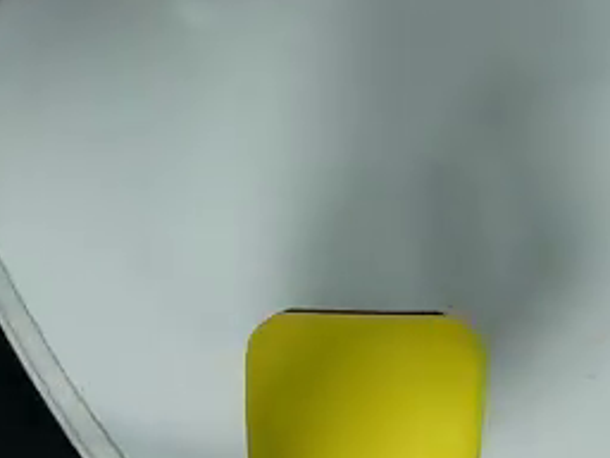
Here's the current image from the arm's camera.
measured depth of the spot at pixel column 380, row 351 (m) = 0.09
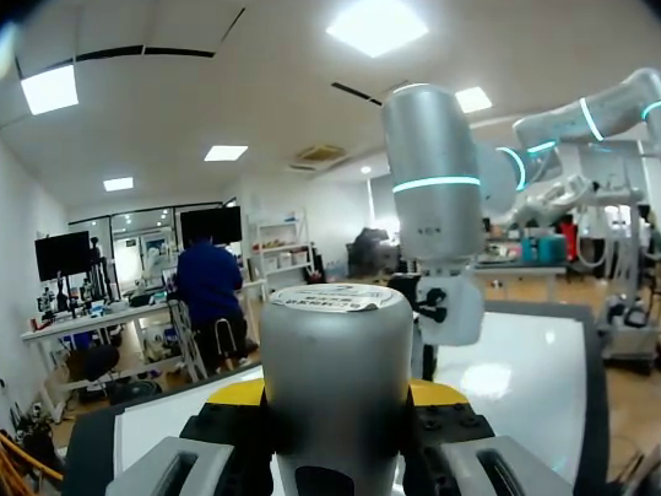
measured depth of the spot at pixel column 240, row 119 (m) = 2.82
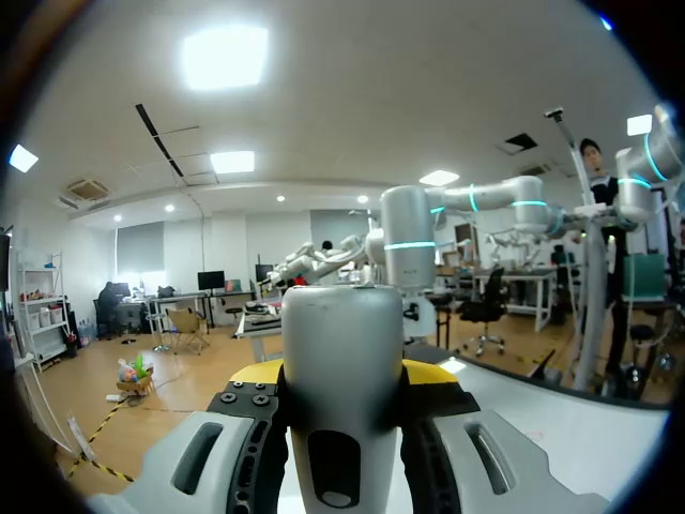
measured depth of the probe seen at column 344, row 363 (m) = 0.07
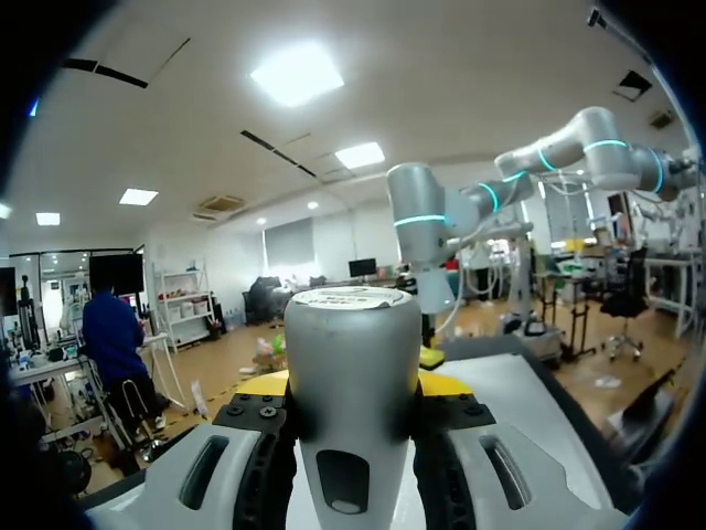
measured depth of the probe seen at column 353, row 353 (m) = 0.07
